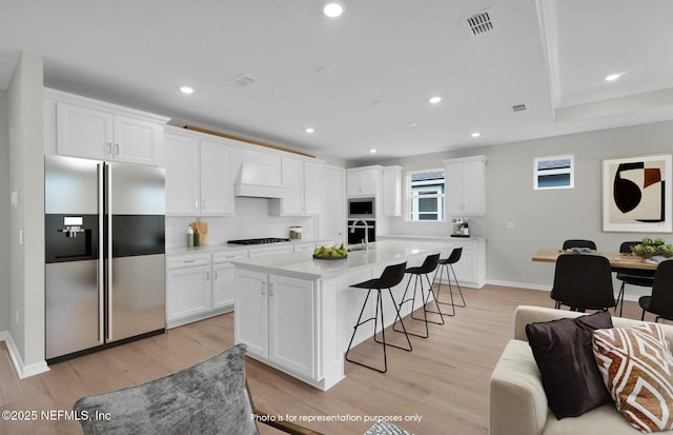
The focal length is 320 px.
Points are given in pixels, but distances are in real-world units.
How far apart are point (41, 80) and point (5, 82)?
0.91 meters

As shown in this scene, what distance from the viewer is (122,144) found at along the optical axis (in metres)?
3.28

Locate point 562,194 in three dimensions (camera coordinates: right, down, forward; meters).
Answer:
(3.77, -0.39, 5.34)

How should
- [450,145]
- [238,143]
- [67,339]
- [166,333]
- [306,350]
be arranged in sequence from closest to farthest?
[306,350], [67,339], [166,333], [238,143], [450,145]

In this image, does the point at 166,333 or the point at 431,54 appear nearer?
the point at 431,54

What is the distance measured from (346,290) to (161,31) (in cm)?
249

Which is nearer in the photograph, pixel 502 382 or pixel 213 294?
pixel 502 382

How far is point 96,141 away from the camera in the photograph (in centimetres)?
309

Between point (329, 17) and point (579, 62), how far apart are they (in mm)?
2854

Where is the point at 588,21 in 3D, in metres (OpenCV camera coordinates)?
(2.09, -1.62, 2.64)

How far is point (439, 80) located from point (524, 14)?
106cm

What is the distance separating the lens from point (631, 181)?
15.6 feet

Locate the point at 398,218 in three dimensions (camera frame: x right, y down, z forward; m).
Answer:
(1.40, 0.02, 7.25)

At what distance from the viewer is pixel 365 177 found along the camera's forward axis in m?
7.00

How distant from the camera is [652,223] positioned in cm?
464

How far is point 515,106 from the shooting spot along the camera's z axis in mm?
3891

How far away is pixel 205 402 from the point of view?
0.96 metres

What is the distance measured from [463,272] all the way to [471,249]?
1.48 ft

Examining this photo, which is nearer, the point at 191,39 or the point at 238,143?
the point at 191,39

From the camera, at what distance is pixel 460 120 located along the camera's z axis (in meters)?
4.44

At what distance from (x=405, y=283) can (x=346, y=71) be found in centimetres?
254

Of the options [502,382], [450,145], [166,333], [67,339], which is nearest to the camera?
[502,382]

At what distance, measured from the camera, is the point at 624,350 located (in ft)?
4.73
